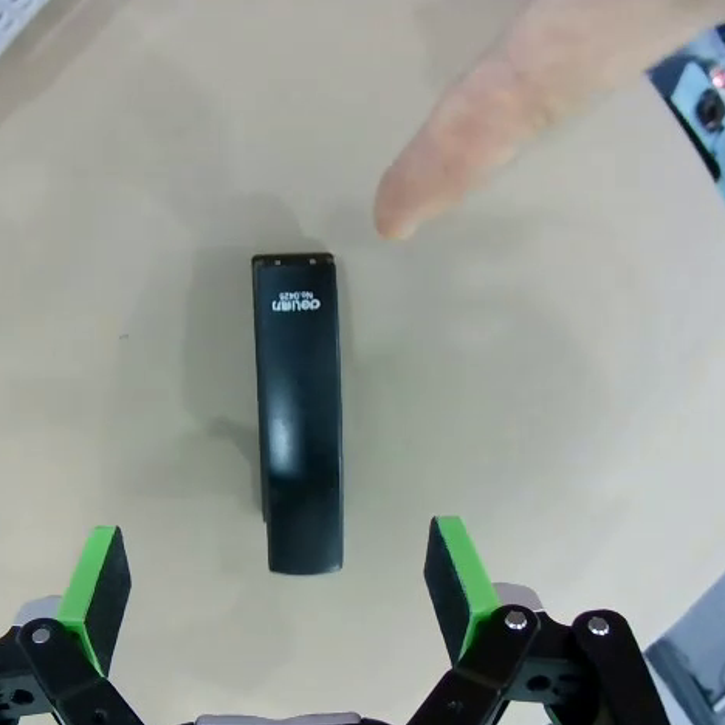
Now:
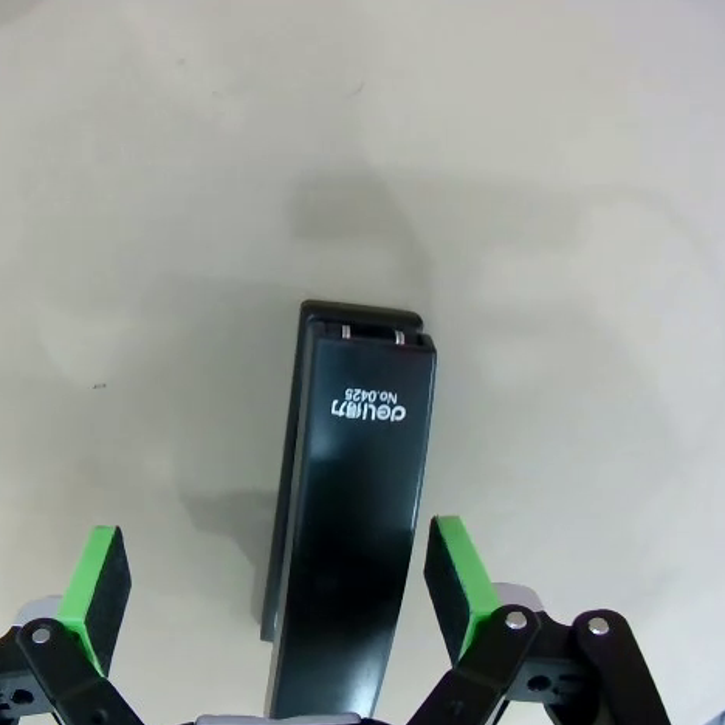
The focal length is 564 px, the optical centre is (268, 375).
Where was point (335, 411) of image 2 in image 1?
[274, 308]
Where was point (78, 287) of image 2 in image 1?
[102, 271]
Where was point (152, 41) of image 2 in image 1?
[131, 102]
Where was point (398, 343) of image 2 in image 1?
[312, 263]
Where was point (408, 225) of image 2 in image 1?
[314, 195]
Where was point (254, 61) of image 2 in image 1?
[198, 106]
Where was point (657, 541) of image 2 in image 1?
[574, 411]
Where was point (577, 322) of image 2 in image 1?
[450, 242]
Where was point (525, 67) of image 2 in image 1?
[378, 75]
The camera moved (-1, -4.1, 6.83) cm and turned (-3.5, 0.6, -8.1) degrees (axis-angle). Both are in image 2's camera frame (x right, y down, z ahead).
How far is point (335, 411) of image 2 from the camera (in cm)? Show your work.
Same point in image 1: (274, 308)
Lens distortion: small
Without the rotation = (274, 308) rotated by (3.5, -0.6, 8.1) degrees = (280, 274)
Shift in y = 274 - 411 = -137 px
Pixels from centre = 274 - 375 = -101 px
Depth = (focal length * move down - pixels from centre * move ahead) / shift = (564 * (-4.1) - (-101) * 6.83) / (-137) = (-2312.4 - (-689.83)) / (-137) = -1622.57 / (-137) = 11.8 cm
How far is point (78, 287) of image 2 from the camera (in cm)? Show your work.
Same point in image 1: (102, 271)
Lens distortion: too large to triangulate
Depth ~ 15.0 cm
